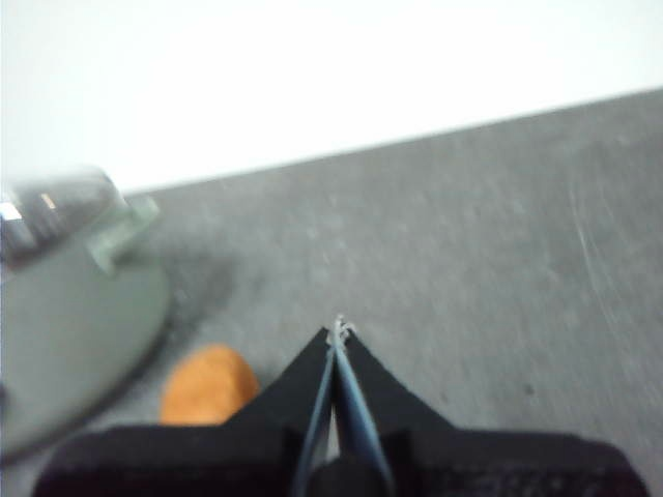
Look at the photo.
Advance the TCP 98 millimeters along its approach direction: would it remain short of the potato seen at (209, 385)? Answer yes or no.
Yes

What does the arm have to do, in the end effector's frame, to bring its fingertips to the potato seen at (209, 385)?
Left 8.1 centimeters; down 11.3 centimeters; forward 13.5 centimeters

